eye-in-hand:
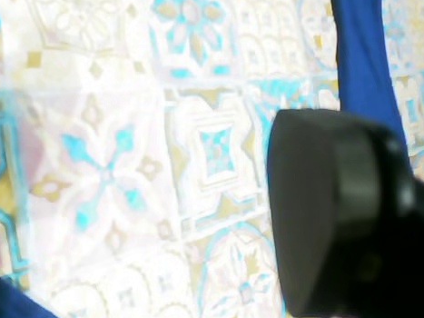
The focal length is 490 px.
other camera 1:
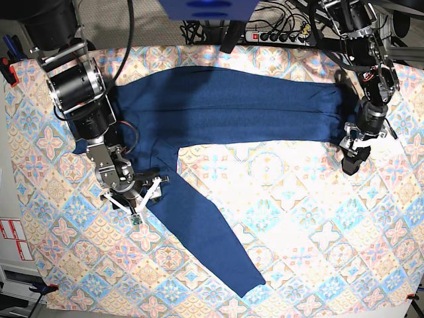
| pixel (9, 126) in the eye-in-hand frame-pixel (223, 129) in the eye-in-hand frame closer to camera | pixel (9, 126) in the eye-in-hand frame |
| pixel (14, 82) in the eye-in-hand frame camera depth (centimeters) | 20.7 |
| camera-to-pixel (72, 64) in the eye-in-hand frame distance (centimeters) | 23.3 |
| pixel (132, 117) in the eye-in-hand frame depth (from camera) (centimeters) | 25.7 |
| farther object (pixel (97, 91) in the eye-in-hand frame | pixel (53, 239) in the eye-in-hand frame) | pixel (97, 91) in the eye-in-hand frame |
